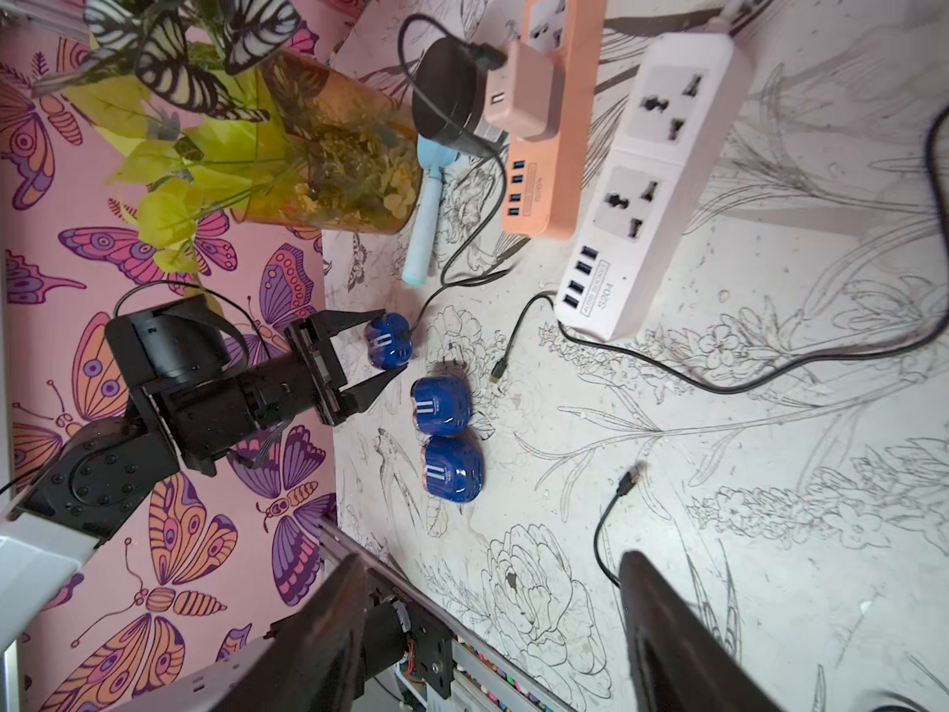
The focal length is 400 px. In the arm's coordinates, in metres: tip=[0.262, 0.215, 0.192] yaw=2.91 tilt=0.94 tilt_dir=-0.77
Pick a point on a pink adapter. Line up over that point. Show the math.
Pink adapter: pixel (524, 92)
Spot straight below the gripper: (755, 443)
Offset right in the image ≈ -0.104 m
Offset up in the image ≈ 0.188 m
Image right, in the arm's axes = (cos(yaw), sin(yaw)) = (cos(2.91), sin(2.91)) = (-0.973, 0.230)
Image up, in the arm's axes = (-sin(yaw), cos(yaw)) = (-0.230, -0.973)
Move = offset right × image right + offset up × image up = -0.104 × (-0.973, 0.230) + 0.188 × (-0.230, -0.973) = (0.058, -0.207) m
New position = tip + move = (0.262, 0.215) + (0.058, -0.207) = (0.320, 0.008) m
Distance to move = √(0.058² + (-0.207)²) = 0.215 m
Lined up to begin with (within 0.02 m)? 0.215 ≥ 0.02, so no
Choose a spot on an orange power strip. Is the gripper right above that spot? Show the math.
Orange power strip: pixel (548, 154)
Spot straight below the gripper: (755, 443)
Offset right in the image ≈ -0.118 m
Offset up in the image ≈ 0.167 m
Image right, in the arm's axes = (cos(yaw), sin(yaw)) = (cos(2.91), sin(2.91)) = (-0.973, 0.230)
Image up, in the arm's axes = (-sin(yaw), cos(yaw)) = (-0.230, -0.973)
Move = offset right × image right + offset up × image up = -0.118 × (-0.973, 0.230) + 0.167 × (-0.230, -0.973) = (0.076, -0.190) m
New position = tip + move = (0.262, 0.215) + (0.076, -0.190) = (0.338, 0.025) m
Distance to move = √(0.076² + (-0.190)²) = 0.205 m
Lined up (within 0.02 m)? 0.205 ≥ 0.02, so no
